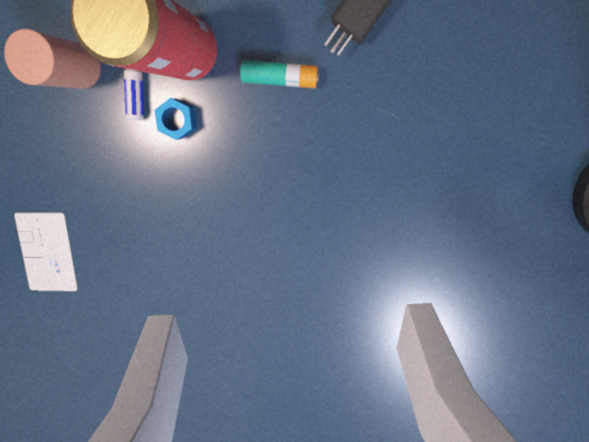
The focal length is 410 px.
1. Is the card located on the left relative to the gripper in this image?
yes
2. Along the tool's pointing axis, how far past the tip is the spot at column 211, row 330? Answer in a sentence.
The along-axis distance from the fingertips to the spot at column 211, row 330 works out to 19.8 cm.
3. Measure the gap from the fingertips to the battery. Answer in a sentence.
Right now, the battery is 26.9 cm from the gripper tips.
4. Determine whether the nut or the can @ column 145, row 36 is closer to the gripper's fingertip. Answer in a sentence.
Weighing the nut against the can @ column 145, row 36, the one closer to the hand is the can.
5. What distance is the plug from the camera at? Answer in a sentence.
From where the picture was taken, the plug is about 31.9 cm away.
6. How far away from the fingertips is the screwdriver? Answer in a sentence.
The distance from the fingertips to the screwdriver is 31.1 cm.
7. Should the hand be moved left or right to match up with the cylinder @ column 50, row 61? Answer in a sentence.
To line up with the cylinder @ column 50, row 61, the gripper must shift left.
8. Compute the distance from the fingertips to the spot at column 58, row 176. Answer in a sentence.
From the end effector fingertips to the spot at column 58, row 176 it is 37.2 cm.
